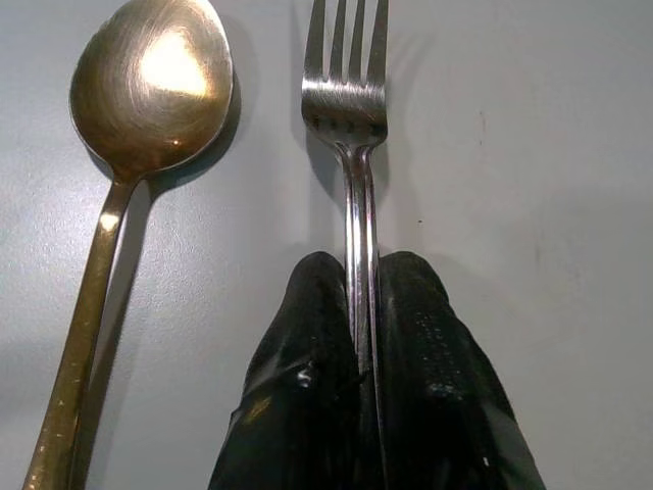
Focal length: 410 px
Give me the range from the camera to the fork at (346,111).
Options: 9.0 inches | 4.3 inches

4.3 inches

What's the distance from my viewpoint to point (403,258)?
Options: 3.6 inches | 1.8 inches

3.6 inches

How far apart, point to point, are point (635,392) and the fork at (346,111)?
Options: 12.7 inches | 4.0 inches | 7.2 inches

4.0 inches

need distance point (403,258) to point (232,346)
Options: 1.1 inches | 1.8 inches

1.8 inches

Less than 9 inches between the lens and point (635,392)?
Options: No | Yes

Yes

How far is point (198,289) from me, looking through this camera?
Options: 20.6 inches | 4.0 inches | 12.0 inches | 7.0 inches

4.0 inches

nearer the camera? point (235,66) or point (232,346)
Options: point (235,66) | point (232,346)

point (232,346)

